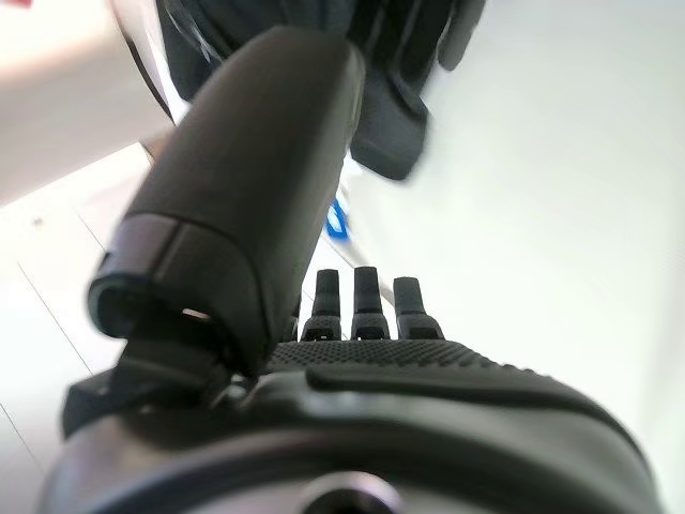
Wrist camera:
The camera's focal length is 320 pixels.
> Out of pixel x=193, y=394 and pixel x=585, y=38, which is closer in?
Pixel x=193, y=394
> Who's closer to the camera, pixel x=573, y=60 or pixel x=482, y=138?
Pixel x=573, y=60
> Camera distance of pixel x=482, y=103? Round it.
About 26 cm
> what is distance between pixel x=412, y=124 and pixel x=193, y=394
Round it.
About 27 cm
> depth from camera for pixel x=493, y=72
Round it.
About 25 cm
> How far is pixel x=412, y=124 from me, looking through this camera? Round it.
About 27 cm
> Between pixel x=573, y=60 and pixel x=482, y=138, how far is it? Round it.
About 8 cm
